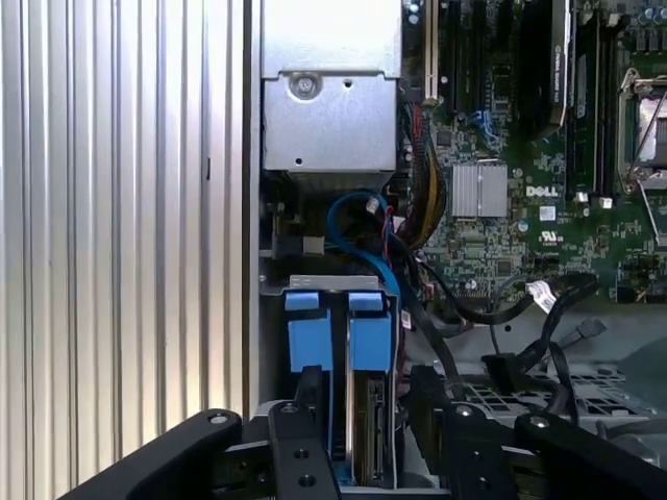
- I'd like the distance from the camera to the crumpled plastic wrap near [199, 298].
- I can't tell, because I don't see any crumpled plastic wrap.
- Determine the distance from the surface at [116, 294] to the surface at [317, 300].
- Roughly 24.7cm in a straight line.
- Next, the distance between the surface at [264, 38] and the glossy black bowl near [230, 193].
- I can't answer that: there isn't a glossy black bowl in the photo.
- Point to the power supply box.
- [331, 115]
